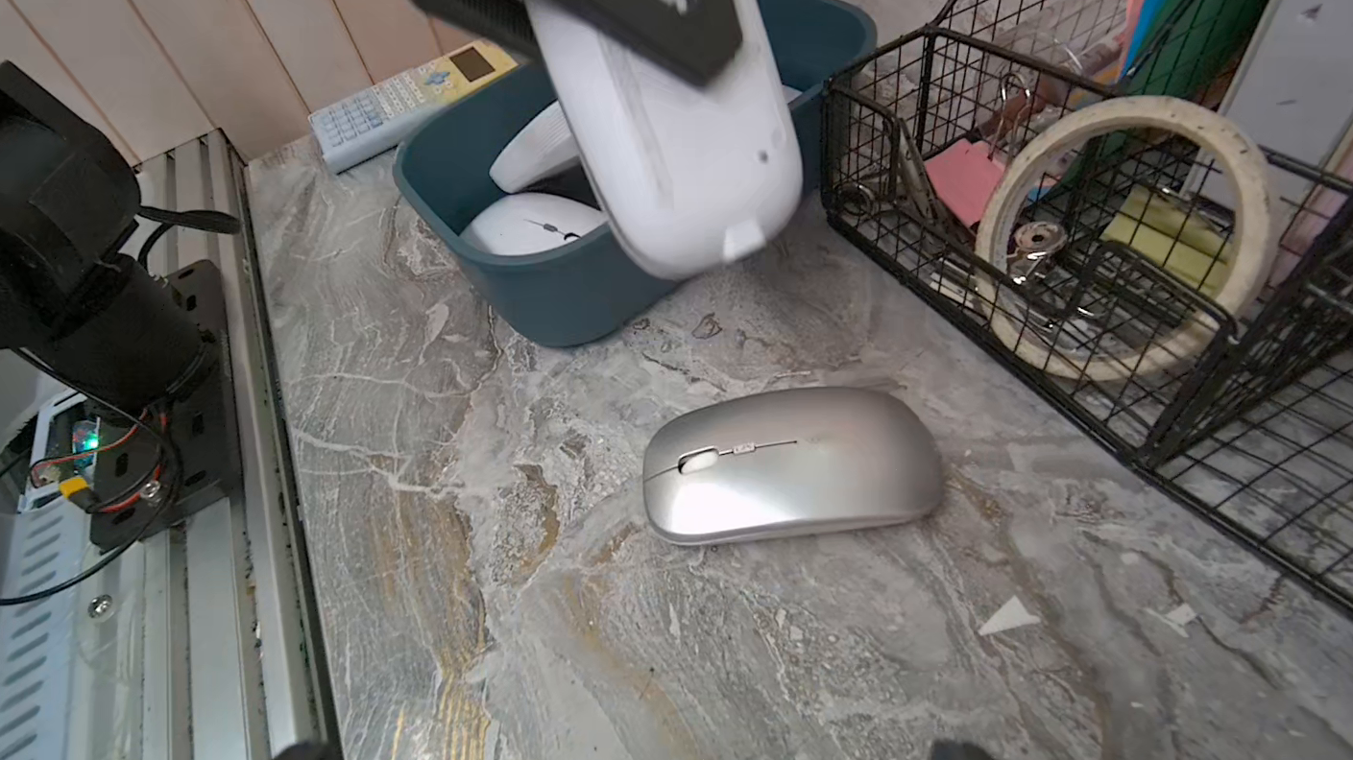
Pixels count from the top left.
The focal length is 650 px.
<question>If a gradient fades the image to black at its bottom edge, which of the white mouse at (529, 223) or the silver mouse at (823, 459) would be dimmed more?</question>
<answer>the silver mouse</answer>
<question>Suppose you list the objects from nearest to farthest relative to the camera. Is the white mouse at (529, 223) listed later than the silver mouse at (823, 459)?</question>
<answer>yes</answer>
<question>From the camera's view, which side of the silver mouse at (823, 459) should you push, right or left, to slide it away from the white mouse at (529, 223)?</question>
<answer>left</answer>
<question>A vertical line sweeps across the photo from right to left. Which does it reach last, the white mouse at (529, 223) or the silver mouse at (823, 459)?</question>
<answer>the white mouse</answer>
